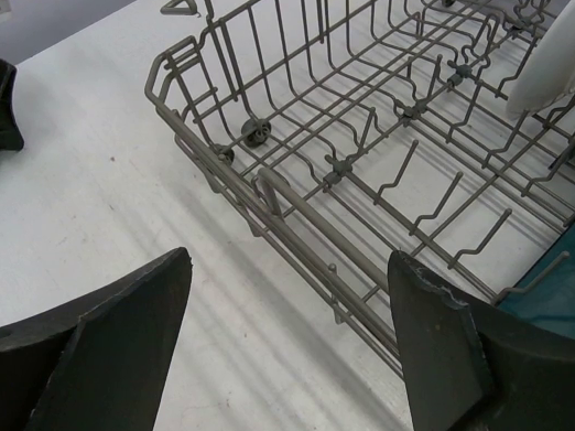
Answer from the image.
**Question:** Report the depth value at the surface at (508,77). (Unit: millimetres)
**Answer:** 457 mm

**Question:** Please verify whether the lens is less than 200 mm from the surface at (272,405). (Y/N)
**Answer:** N

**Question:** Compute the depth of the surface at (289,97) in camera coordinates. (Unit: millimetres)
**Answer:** 527 mm

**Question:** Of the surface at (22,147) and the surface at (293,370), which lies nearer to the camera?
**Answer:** The surface at (293,370)

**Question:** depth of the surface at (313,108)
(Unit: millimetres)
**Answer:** 494 mm

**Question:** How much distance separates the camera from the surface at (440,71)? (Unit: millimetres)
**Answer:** 492 mm

